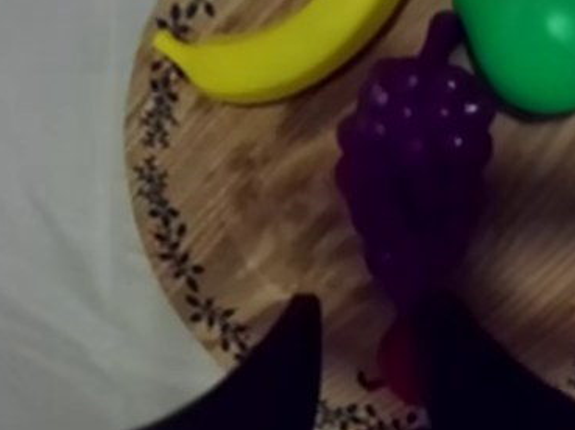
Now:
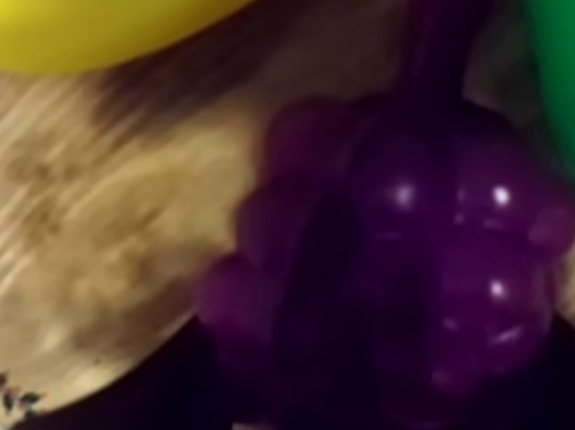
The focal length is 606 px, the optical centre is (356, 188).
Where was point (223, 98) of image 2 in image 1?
[341, 113]
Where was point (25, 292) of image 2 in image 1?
[233, 238]
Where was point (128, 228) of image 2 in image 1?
[295, 187]
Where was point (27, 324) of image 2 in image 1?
[232, 259]
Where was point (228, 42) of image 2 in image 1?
[341, 86]
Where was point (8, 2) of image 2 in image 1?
[243, 65]
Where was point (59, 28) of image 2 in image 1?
[268, 73]
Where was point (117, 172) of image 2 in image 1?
[290, 157]
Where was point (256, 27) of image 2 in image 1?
[353, 77]
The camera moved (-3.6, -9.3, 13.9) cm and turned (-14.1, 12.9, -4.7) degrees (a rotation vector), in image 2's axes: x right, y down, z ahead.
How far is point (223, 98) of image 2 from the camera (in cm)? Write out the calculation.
Same point in image 1: (341, 113)
Lens distortion: small
Without the rotation = (341, 113) rotated by (14.1, -12.9, 4.7) degrees = (209, -59)
Parallax in y = -59 - 98 = -157 px
Pixels from centre = -59 - 188 = -247 px
Depth = (focal length * move down - pixels from centre * move ahead) / parallax = (606 * (-9.3) - (-247) * 13.9) / (-157) = (-5635.8 - (-3433.3)) / (-157) = -2202.5 / (-157) = 14.0 cm
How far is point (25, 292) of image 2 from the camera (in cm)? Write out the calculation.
Same point in image 1: (233, 238)
Lens distortion: too large to triangulate
Depth ≈ 16.8 cm
